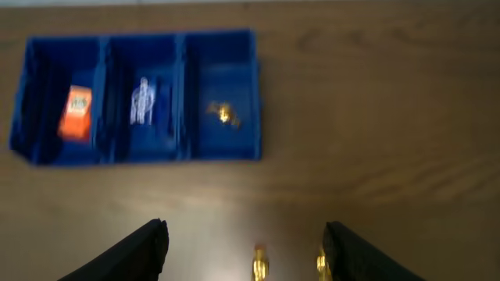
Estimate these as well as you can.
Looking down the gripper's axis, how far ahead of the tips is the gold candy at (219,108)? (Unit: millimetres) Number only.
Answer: 294
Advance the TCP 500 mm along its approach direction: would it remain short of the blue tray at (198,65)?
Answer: no
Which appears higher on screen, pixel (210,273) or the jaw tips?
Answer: the jaw tips
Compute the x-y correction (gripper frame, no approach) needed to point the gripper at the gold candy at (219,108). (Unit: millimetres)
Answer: left: 50, then down: 66
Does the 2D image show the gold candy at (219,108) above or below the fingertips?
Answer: above
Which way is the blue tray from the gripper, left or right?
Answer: left
